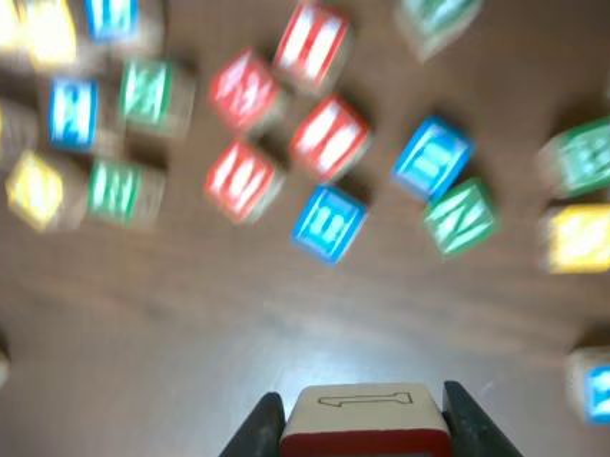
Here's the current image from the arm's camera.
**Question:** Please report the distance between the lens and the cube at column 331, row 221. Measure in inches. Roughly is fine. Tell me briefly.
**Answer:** In this image, the depth of the cube at column 331, row 221 is roughly 10 in.

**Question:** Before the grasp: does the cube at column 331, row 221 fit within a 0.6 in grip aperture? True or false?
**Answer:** false

